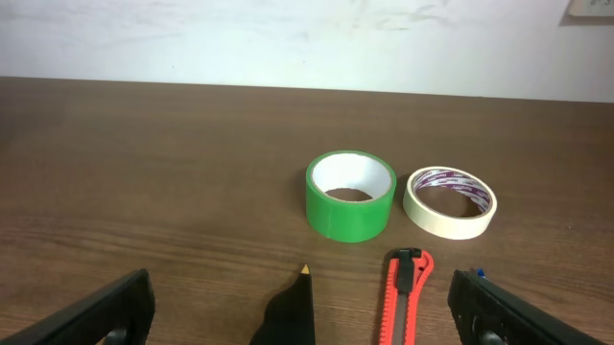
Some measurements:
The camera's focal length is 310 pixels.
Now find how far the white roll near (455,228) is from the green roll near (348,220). Around 107 mm.
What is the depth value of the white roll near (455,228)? The camera is 302 mm from the white roll near (455,228).
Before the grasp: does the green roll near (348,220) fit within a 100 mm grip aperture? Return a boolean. true
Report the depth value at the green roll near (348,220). 290 mm or so.
